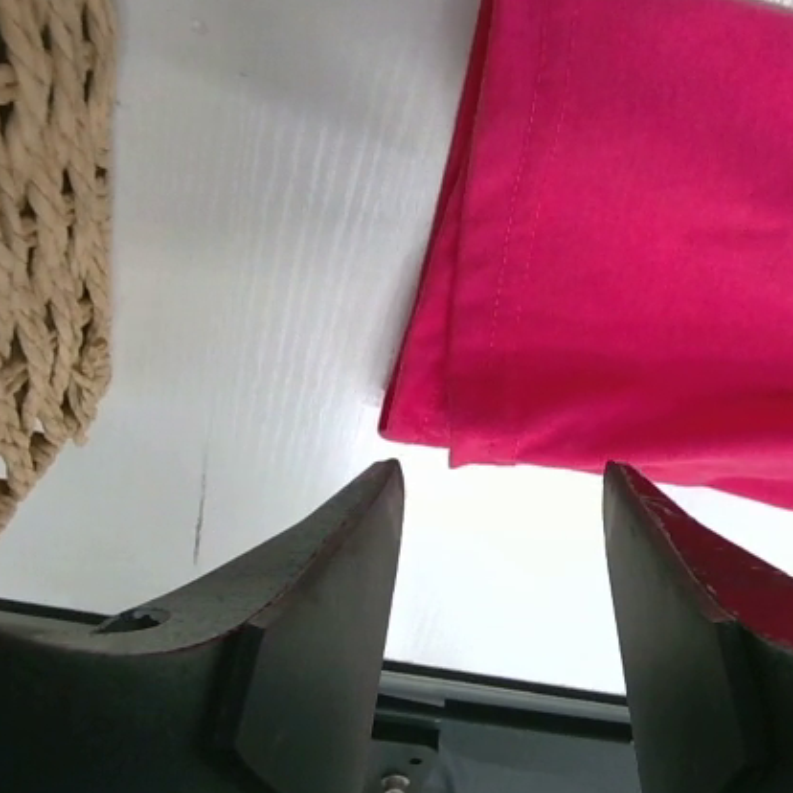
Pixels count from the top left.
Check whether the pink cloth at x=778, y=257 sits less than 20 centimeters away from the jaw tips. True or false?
True.
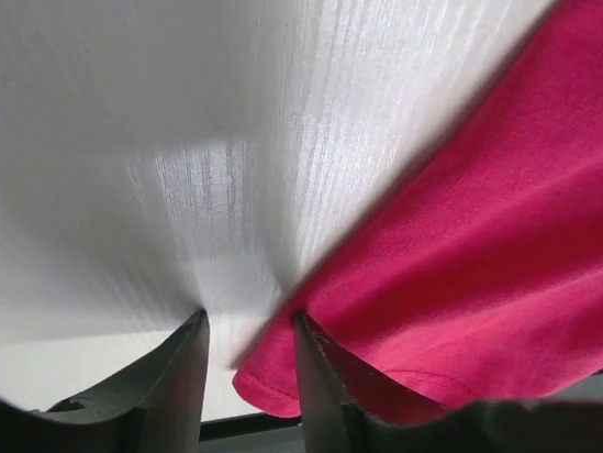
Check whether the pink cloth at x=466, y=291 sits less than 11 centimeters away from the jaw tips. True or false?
True.
